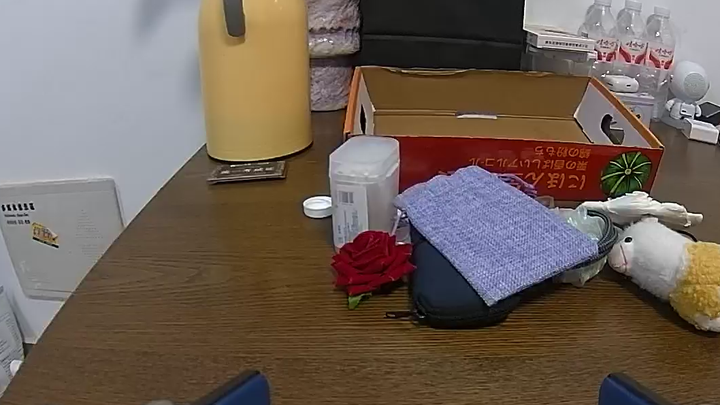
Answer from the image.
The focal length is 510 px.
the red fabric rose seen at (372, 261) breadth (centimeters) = 5.5
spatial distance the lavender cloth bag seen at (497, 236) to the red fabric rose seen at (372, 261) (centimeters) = 8.9
